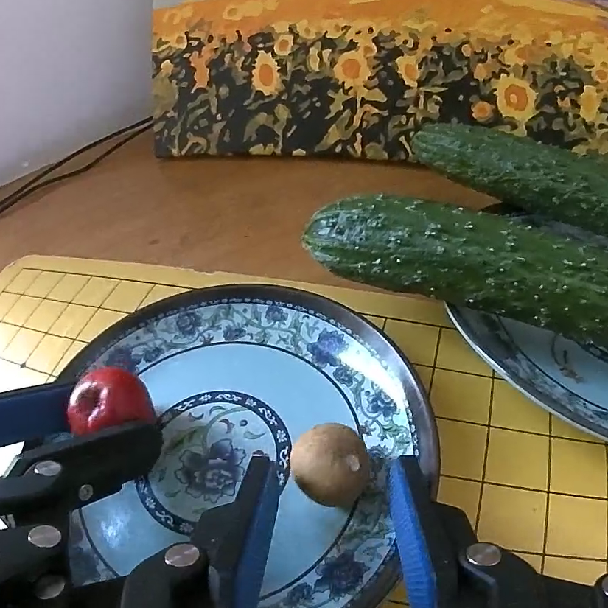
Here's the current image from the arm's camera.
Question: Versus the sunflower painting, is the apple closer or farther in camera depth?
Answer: closer

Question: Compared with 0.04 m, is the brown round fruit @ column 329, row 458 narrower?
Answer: yes

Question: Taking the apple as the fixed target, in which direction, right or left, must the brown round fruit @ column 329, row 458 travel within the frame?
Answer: left

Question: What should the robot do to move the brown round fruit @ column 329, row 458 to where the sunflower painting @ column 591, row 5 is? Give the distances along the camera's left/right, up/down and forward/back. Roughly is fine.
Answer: 0.17 m right; 0.26 m up; 0.07 m forward

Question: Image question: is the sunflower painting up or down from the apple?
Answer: up

